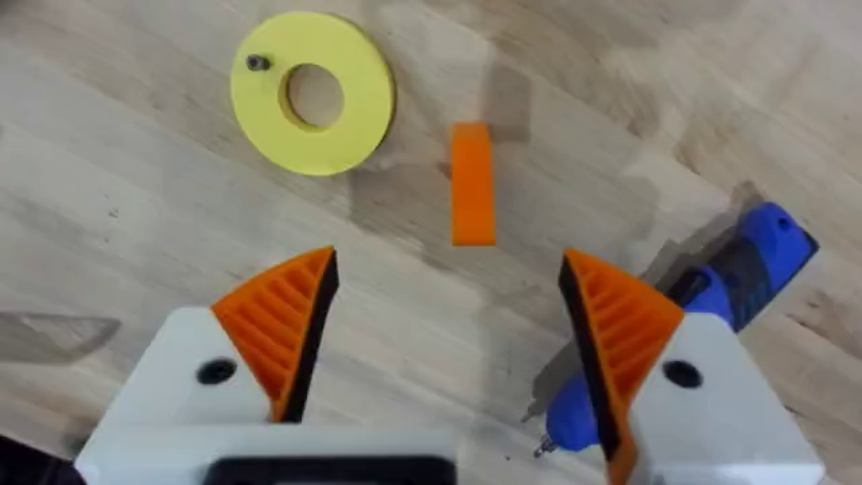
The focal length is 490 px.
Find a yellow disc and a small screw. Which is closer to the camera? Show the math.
Yellow disc: at (313, 92), depth ≈ 28.4 cm
Small screw: at (253, 61), depth ≈ 25.6 cm
Compare the depths: 25.6 < 28.4
Closer to the camera: small screw
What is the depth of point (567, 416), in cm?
32.7
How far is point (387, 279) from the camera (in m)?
0.33
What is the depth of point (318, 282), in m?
0.18
